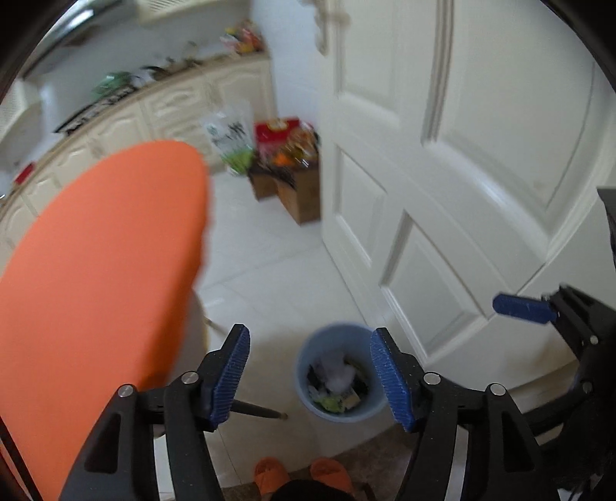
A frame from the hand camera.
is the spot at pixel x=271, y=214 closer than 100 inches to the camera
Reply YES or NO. YES
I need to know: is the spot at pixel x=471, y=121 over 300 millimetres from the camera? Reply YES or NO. NO
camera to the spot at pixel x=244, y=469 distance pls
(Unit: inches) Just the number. 23.1
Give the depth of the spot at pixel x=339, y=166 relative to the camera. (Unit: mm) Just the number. 563
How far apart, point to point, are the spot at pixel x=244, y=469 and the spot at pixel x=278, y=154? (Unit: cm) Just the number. 126.9
